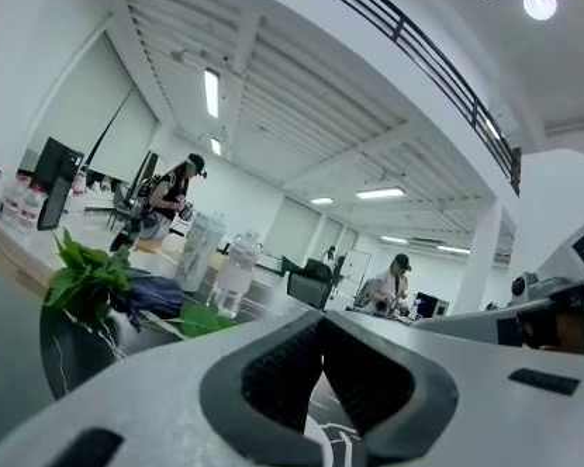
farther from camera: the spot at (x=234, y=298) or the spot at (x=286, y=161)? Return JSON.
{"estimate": "spot at (x=286, y=161)"}
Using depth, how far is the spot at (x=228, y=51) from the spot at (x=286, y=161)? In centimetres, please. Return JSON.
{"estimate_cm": 280}
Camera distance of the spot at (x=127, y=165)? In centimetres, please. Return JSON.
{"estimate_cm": 433}
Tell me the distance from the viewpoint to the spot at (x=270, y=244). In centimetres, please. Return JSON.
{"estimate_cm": 628}
